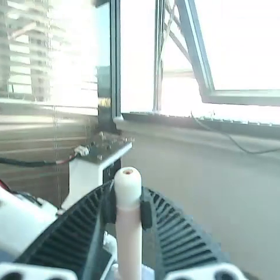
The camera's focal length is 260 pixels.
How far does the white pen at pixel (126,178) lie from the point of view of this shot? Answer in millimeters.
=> About 119 mm from the camera.
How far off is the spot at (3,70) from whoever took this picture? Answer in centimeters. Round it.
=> 60 cm.
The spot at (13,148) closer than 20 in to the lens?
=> no
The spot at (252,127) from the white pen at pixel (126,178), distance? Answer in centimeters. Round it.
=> Estimated: 38 cm.
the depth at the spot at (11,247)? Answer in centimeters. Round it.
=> Around 16 cm.
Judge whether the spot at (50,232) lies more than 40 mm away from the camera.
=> yes
